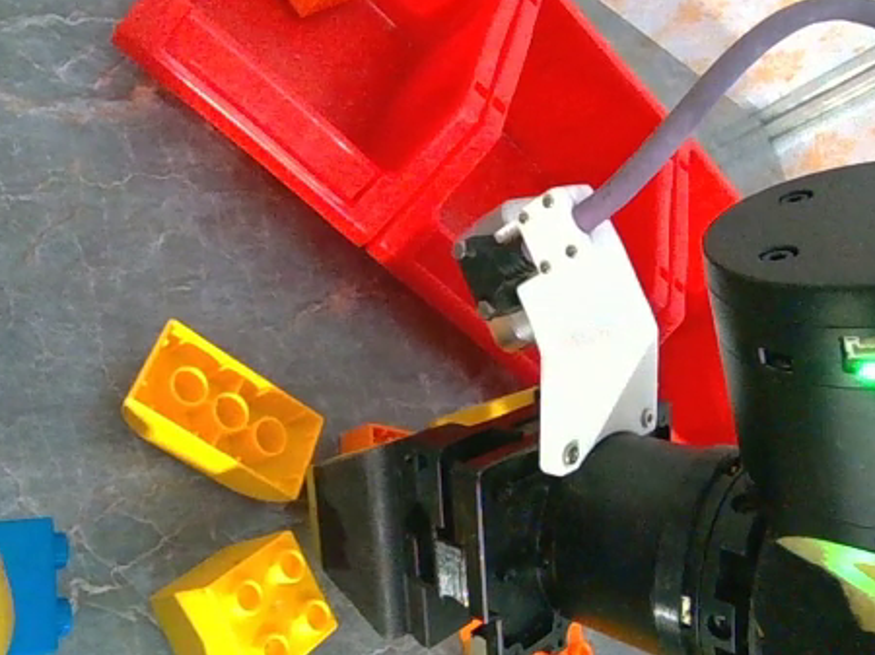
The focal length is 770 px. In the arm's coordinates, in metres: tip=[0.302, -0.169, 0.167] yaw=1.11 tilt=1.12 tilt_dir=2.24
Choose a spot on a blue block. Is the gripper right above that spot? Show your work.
Blue block: at (34, 549)
Where the gripper would land: (34, 644)
Offset right in the picture ≈ -0.004 m
Offset up in the picture ≈ 0.021 m
Picture right, in the arm's axes = (cos(yaw), sin(yaw)) = (cos(1.11), sin(1.11)) = (0.445, 0.896)
Picture up, in the arm's axes = (-sin(yaw), cos(yaw)) = (-0.896, 0.445)
Move = offset right × picture right + offset up × picture up = -0.004 × (0.445, 0.896) + 0.021 × (-0.896, 0.445) = (-0.021, 0.006) m
Goal = tip + move = (0.302, -0.169) + (-0.021, 0.006) = (0.281, -0.163) m
Distance to move = √((-0.021)² + 0.006²) = 0.022 m
Lined up (within 0.02 m)? 0.022 ≥ 0.02, so no
